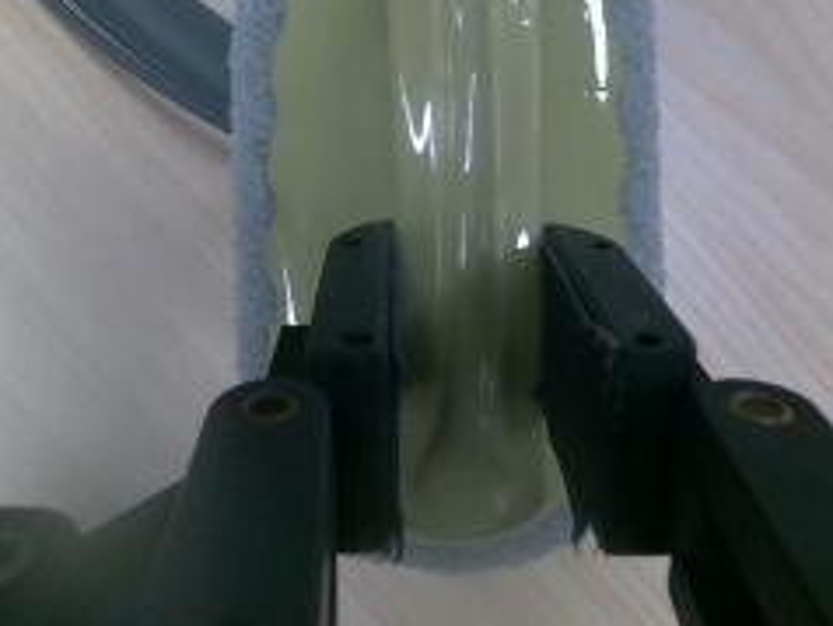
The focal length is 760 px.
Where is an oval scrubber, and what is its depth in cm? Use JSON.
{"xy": [446, 57], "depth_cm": 10.0}
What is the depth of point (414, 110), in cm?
10.2
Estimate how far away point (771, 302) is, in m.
0.267
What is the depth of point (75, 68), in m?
0.242
